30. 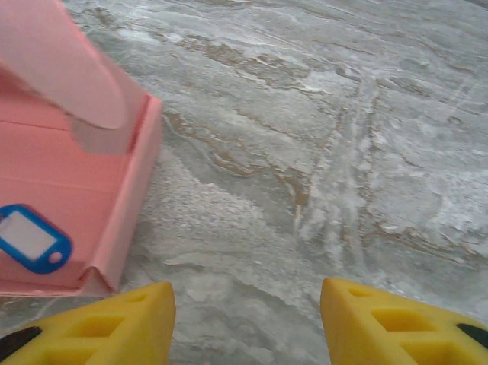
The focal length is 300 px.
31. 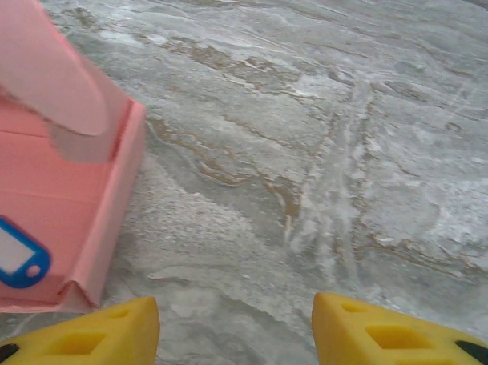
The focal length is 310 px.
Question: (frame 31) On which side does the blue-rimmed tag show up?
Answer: left

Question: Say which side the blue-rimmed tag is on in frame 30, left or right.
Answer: left

